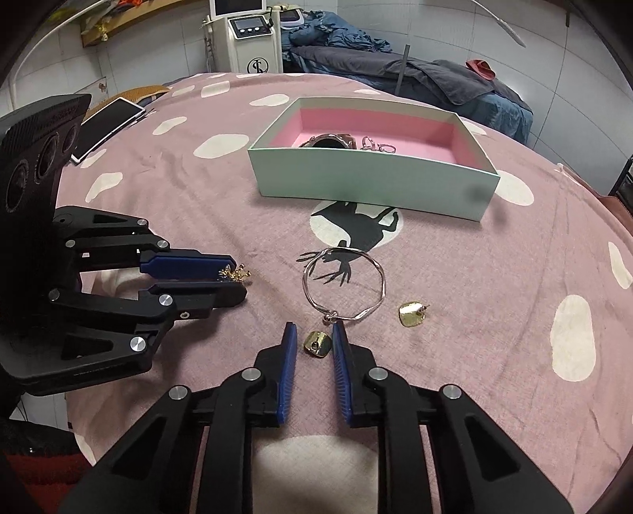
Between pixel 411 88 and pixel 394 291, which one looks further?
pixel 411 88

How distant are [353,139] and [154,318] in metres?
0.23

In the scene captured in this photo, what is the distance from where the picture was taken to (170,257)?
0.12 m

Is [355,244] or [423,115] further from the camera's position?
[423,115]

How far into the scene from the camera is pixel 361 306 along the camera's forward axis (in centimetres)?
13.3

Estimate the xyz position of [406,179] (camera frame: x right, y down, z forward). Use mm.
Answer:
(66, -64, 162)

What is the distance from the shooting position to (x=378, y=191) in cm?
17.9

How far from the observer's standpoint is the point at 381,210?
18.6 centimetres

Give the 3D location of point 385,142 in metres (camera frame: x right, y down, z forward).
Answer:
(0.083, -0.147, 0.254)

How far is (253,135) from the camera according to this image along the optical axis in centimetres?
27.1

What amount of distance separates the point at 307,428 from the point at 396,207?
0.556ft

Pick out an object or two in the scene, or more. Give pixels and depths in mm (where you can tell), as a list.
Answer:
- phone (110, 126)
- gold square earring (316, 343): 120 mm
- white machine (249, 35)
- silver bangle (343, 285)

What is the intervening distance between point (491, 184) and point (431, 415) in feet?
0.55

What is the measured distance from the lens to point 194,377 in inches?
4.19

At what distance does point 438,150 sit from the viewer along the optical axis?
0.803 ft

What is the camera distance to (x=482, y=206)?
159 mm

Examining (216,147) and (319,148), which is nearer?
(319,148)

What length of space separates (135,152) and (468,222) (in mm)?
459
